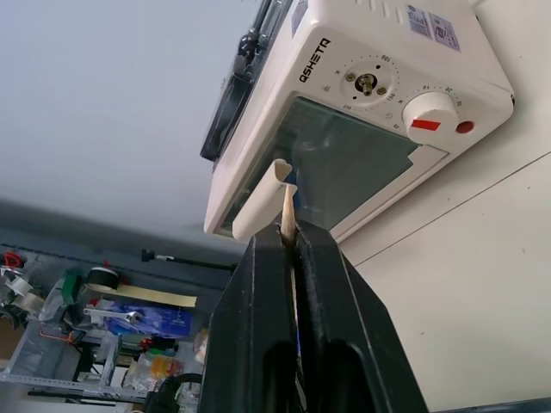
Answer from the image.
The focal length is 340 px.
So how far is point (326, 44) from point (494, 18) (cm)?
21.2 centimeters
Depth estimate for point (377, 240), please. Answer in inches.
17.2 inches
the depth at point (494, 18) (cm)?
31.8 centimeters
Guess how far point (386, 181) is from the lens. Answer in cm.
34.0 centimeters
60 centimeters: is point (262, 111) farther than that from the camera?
No
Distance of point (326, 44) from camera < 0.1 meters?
No
